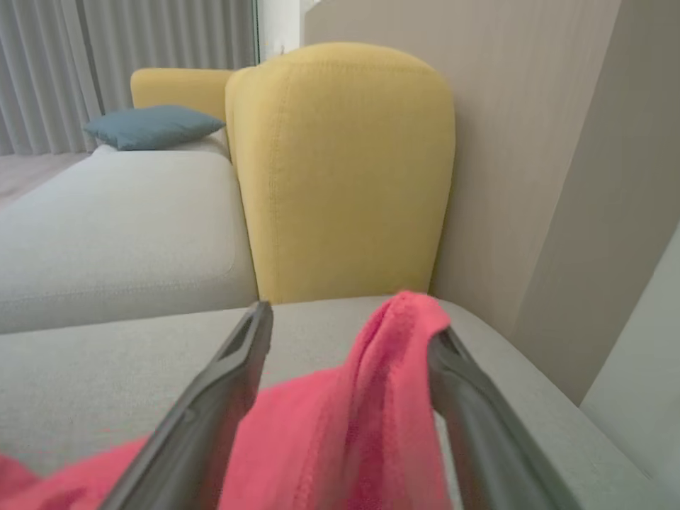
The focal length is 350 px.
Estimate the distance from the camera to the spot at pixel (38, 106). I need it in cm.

291 cm or so.

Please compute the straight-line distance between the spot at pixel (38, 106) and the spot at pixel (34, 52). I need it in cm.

~41 cm

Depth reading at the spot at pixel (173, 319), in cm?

Close to 42 cm.

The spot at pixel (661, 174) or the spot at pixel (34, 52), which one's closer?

Looks like the spot at pixel (661, 174).

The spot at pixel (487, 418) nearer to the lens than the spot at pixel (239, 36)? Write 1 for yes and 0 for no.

1

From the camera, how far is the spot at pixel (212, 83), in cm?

It's roughly 248 cm from the lens.

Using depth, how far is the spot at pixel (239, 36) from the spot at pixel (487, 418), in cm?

378 cm

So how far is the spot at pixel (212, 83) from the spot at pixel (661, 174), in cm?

That's roughly 265 cm.

